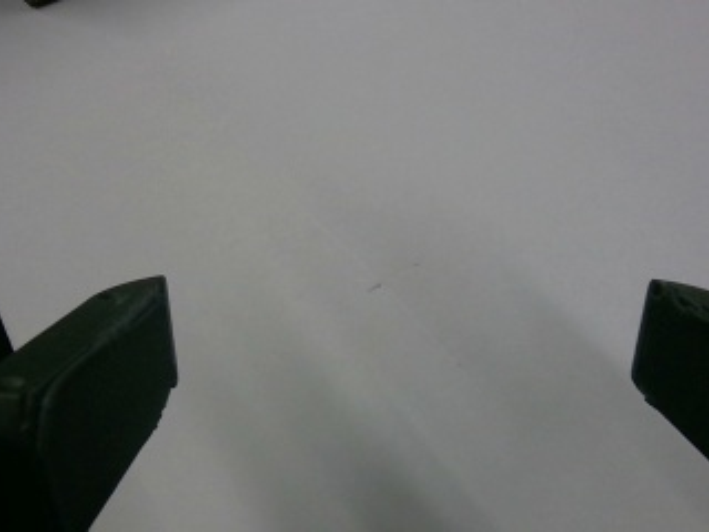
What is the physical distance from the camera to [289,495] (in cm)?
14.7

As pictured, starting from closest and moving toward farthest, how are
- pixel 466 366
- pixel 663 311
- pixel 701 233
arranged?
pixel 663 311 → pixel 466 366 → pixel 701 233

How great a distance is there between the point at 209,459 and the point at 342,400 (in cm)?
4.6

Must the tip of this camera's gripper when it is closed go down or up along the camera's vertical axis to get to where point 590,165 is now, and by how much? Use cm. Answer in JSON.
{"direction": "up", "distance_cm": 5.1}

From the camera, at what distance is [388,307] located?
0.18m

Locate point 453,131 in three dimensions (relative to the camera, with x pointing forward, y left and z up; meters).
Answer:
(0.228, -0.047, 0.064)

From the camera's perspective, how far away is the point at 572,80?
24.2 cm

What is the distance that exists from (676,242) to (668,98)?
0.09 metres

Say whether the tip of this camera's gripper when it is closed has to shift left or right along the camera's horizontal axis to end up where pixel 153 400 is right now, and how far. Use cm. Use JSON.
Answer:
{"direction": "left", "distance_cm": 4.5}

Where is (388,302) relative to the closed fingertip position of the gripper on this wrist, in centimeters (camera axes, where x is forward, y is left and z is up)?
(6.8, -0.2, -0.7)

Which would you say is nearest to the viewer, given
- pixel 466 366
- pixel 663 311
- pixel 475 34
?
pixel 663 311

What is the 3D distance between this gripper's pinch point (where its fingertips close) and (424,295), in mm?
71

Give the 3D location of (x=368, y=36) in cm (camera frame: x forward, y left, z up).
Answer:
(27.3, -0.8, 13.0)

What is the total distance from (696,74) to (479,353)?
0.20m

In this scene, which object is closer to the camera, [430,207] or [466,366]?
[466,366]

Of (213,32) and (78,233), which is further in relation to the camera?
(213,32)

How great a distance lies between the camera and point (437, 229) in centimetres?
19.8

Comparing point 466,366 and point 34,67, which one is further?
point 34,67

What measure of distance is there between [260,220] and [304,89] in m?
0.09

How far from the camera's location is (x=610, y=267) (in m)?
0.18

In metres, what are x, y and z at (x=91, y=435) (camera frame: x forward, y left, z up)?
(0.064, 0.035, -0.022)

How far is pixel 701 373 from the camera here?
0.08 metres

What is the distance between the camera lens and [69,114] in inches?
9.84

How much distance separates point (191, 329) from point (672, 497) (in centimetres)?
16.6

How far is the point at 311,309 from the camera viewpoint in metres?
0.18

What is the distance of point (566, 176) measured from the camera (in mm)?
209

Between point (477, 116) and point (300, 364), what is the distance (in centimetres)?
14.7
